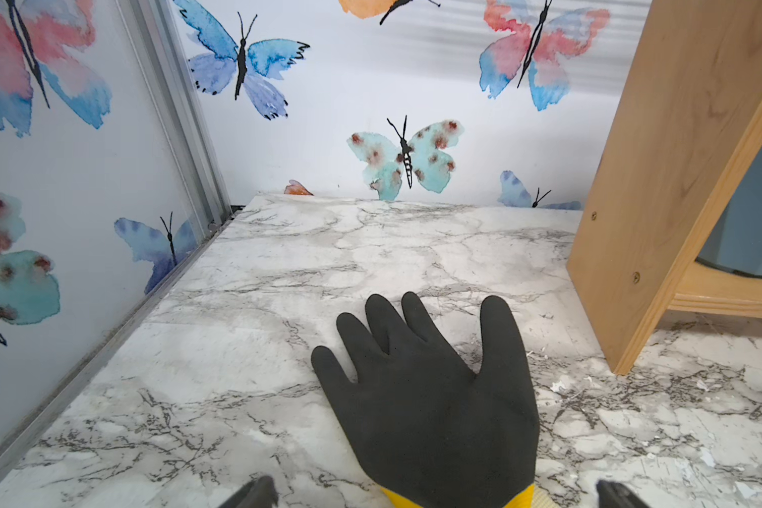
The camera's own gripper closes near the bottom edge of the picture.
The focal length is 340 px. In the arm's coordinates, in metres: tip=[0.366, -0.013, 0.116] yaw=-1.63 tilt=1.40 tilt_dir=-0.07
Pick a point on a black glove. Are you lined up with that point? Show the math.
Black glove: pixel (439, 426)
Spot straight below the gripper: below the image
Offset right in the image ~ 0.009 m
Offset up in the image ~ 0.078 m
Image right, in the arm's axes = (cos(yaw), sin(yaw)) = (cos(-1.63), sin(-1.63)) = (-0.059, -0.998)
Image up, in the arm's axes = (-sin(yaw), cos(yaw)) = (0.998, -0.059)
Move = offset right * image right + offset up * image up = 0.009 * (-0.059, -0.998) + 0.078 * (0.998, -0.059) = (0.077, -0.014) m
Goal = tip + move = (0.366, -0.013) + (0.077, -0.014) = (0.443, -0.027) m
Distance to move = sqrt(0.077**2 + (-0.014)**2) = 0.078 m
Lined up (within 0.02 m)? 0.078 >= 0.02, so no
